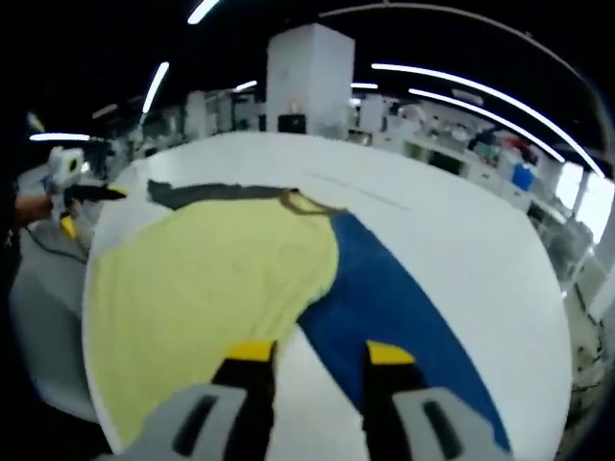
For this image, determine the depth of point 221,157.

69 cm.

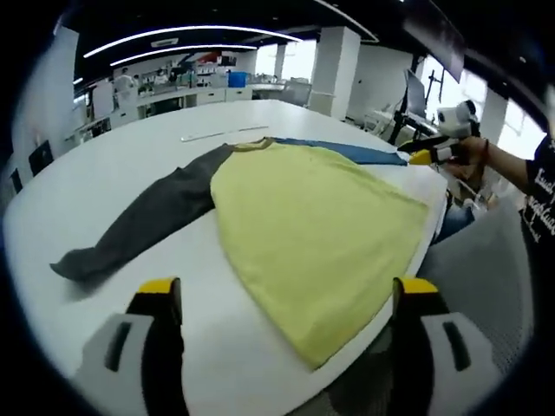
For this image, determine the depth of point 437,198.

38 cm.

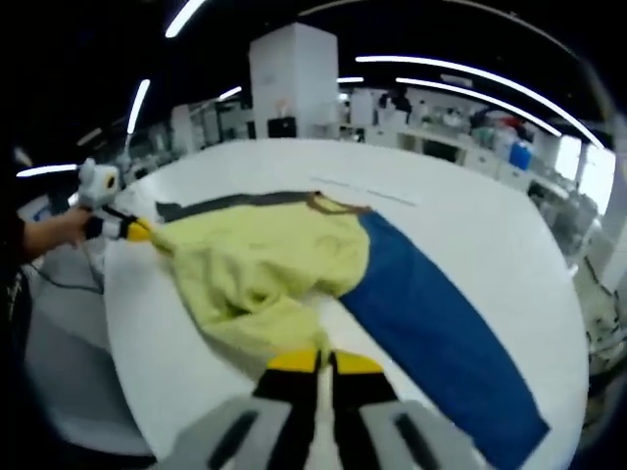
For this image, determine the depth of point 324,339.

12 cm.

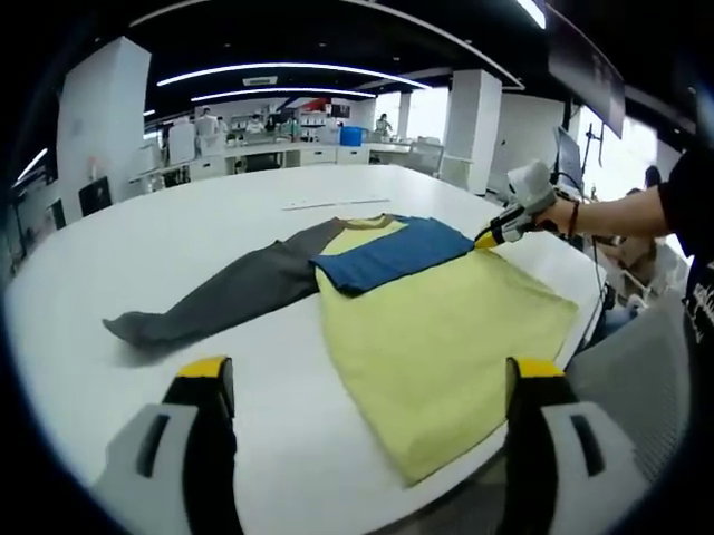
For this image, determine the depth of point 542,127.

313 cm.

